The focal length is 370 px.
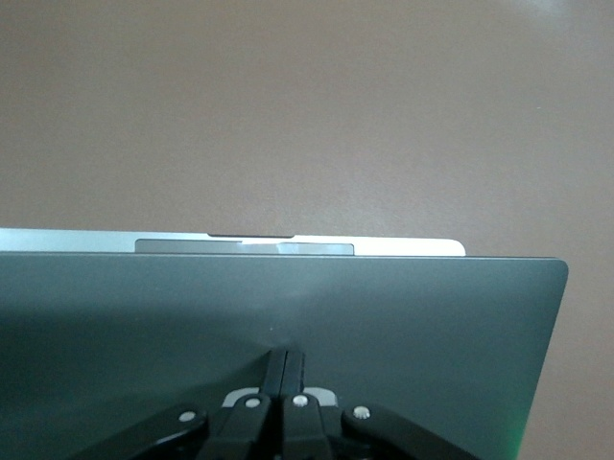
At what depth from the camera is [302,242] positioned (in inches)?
9.60

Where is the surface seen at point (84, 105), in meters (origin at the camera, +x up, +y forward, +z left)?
(0.079, 0.226, 0.138)

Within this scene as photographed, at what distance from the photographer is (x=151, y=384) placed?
162 millimetres

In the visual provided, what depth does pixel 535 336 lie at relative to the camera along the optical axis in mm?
171

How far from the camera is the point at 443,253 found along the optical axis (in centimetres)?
26.5

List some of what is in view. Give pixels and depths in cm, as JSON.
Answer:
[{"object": "lid", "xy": [287, 297], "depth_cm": 15.7}]

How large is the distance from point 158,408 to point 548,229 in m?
0.302

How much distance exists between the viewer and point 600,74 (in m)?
0.336

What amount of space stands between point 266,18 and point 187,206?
0.148 metres

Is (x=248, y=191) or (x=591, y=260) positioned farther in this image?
(x=591, y=260)

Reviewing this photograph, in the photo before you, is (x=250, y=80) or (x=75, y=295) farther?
(x=250, y=80)

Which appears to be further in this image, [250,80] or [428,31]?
[428,31]

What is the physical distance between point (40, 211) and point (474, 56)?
0.334 meters

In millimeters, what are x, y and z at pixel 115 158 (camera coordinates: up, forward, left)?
(46, 226, 119)

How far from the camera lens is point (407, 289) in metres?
0.161

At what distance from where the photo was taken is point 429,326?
0.166 m

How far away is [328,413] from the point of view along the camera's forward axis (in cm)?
12.0

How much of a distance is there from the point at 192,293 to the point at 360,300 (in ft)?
0.232
